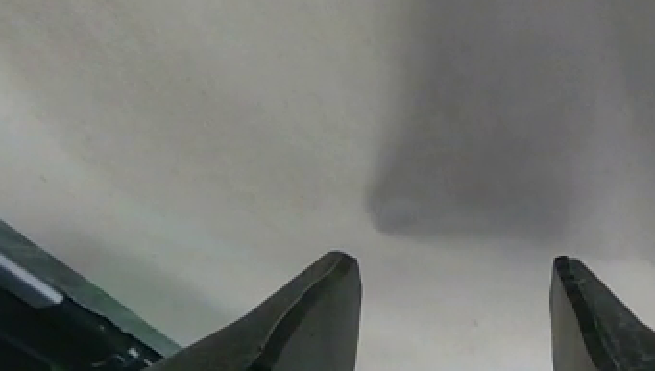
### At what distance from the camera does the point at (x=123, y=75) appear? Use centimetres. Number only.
14.1

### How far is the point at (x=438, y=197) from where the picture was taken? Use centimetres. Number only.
14.9

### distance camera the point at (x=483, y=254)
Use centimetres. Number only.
16.0

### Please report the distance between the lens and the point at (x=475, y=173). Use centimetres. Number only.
14.1

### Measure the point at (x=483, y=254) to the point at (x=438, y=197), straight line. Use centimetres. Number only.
1.9

